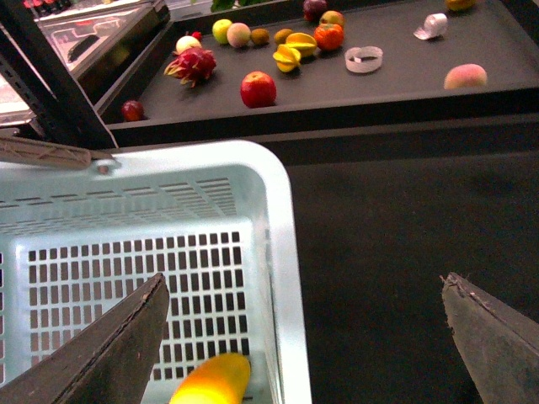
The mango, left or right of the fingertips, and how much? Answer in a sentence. Measured sideways from the fingers, the position of the mango is 0.065 meters left.
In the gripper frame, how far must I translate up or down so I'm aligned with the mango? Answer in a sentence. Aligning the fingers with the mango, as seen in the wrist camera, takes a vertical move of 0.242 meters down.
